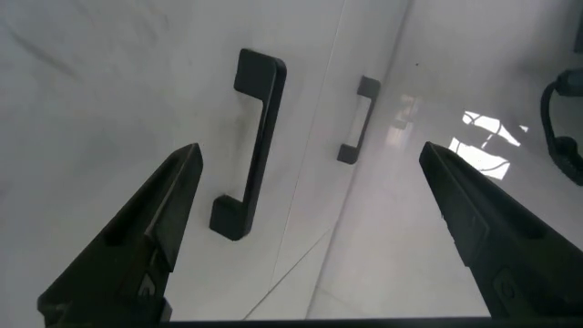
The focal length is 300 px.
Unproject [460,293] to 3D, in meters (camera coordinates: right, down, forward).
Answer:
(0.304, 0.225, 0.529)

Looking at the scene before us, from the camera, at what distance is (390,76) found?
0.53 m

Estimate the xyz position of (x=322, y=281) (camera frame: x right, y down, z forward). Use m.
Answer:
(0.073, 0.255, 0.673)

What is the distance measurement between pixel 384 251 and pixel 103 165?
573 mm

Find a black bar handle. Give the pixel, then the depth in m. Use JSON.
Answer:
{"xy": [262, 147], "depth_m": 0.162}

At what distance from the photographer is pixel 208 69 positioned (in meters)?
0.13

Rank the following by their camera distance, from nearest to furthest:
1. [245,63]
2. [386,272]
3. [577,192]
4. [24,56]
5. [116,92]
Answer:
[24,56] → [116,92] → [245,63] → [577,192] → [386,272]

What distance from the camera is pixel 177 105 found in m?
0.12

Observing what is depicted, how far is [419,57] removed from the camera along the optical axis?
50.3 cm

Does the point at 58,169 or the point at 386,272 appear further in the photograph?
the point at 386,272

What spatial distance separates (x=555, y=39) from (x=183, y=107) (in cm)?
53.3

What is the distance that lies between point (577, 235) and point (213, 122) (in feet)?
1.84

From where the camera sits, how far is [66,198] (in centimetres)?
8.9

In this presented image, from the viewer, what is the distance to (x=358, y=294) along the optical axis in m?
0.63

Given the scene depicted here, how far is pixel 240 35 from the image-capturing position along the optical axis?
13.9 cm

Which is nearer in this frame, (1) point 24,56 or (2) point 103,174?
(1) point 24,56

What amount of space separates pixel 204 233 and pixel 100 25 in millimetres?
124

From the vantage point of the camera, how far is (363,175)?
22.98 inches
